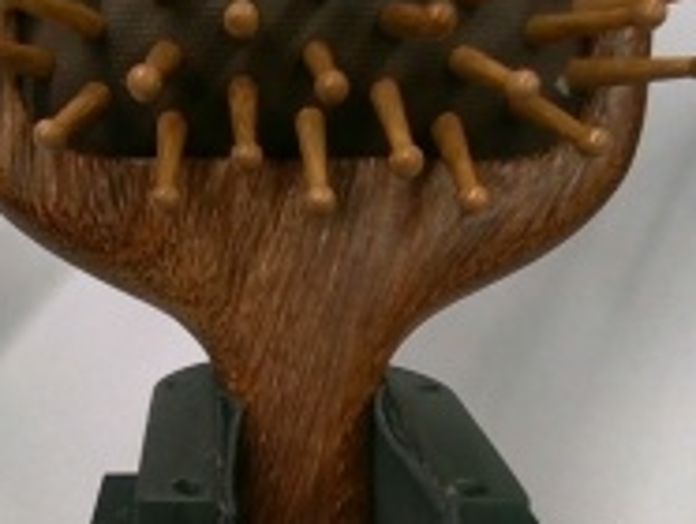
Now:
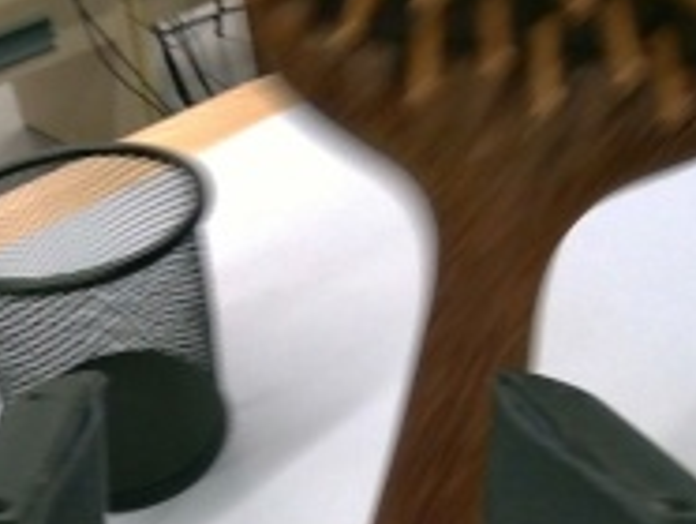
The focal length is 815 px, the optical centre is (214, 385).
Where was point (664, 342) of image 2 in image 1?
hidden
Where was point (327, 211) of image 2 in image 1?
out of view
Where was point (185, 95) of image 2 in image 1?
out of view
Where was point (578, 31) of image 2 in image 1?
moved
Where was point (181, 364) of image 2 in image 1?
out of view
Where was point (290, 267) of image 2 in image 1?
hidden
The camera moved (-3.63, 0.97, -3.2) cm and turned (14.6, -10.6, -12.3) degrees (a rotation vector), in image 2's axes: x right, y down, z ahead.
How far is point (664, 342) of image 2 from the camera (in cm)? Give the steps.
Same point in image 1: hidden, so can't triangulate
Depth: about 31.1 cm
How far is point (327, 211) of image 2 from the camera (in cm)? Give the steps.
Same point in image 1: out of view, so can't triangulate
Depth: about 41.8 cm
